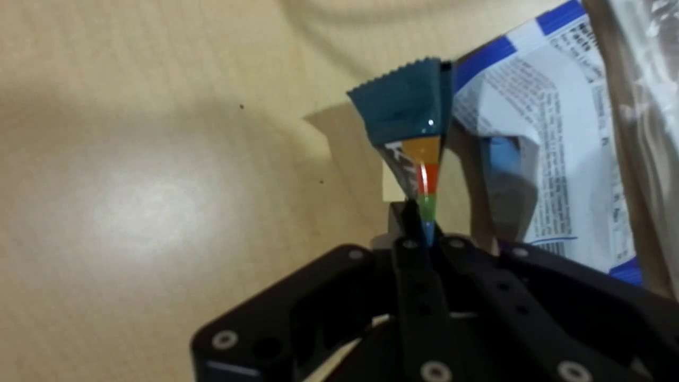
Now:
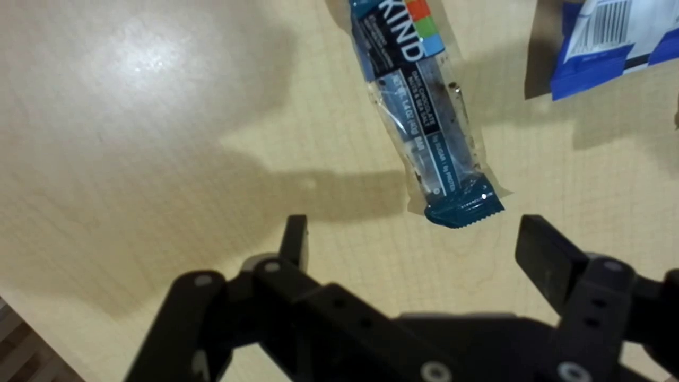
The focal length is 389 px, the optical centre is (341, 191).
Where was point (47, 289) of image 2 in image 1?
out of view
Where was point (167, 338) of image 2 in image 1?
on the gripper
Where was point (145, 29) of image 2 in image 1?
[83, 258]
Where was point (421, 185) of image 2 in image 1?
out of view
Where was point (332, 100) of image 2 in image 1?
hidden
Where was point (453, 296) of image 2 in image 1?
out of view
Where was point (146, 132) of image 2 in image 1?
[74, 357]
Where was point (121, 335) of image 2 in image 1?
out of view
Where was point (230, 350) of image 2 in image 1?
on the gripper
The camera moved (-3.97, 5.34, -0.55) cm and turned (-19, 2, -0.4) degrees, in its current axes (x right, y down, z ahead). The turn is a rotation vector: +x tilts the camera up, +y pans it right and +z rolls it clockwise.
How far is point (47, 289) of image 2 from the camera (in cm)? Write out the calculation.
In image 1: out of view, so can't triangulate
Depth by eye: about 31.1 cm
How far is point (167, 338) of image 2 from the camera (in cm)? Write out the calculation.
In image 1: it moves with the camera, so can't triangulate
Depth by eye: about 8.6 cm
